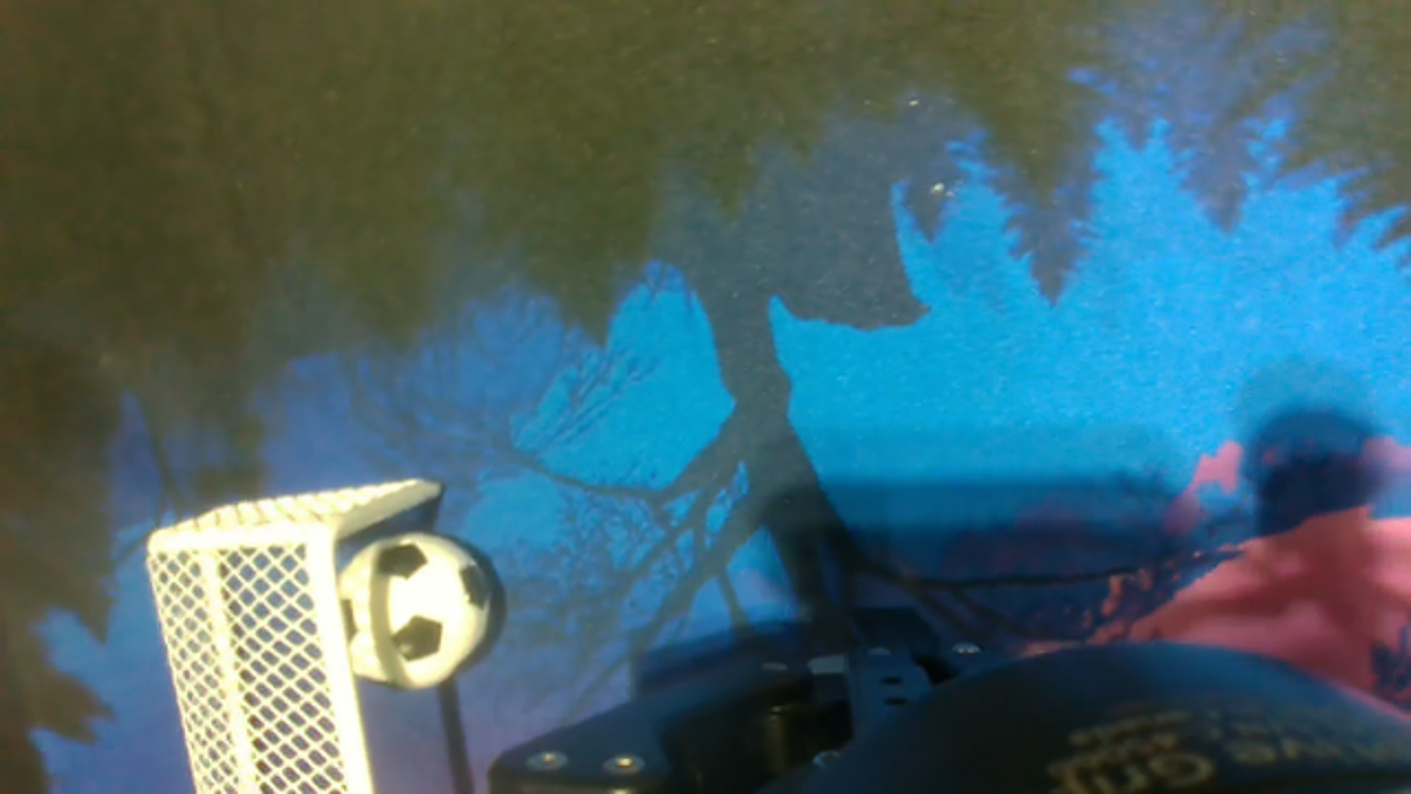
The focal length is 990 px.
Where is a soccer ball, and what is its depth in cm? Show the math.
Location: (419, 594)
Endpoints: (409, 535), (436, 685)
Span in pixels = sqrt((436 - 409)^2 + (685 - 535)^2) = 152 px
Real span: about 3.4 cm
Distance = focal length * real span / span in pixels = 990 * 3.4 / 152 = 22.1 cm
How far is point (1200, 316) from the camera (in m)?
0.223
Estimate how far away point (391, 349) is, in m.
0.249
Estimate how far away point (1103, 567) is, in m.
0.229
